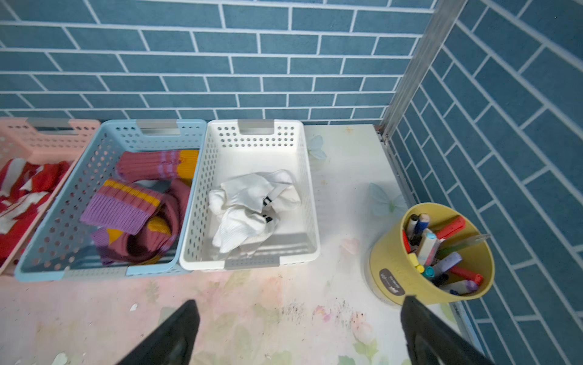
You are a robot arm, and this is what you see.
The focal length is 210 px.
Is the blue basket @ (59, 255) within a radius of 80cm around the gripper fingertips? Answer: Yes.
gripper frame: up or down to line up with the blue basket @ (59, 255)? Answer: Down.
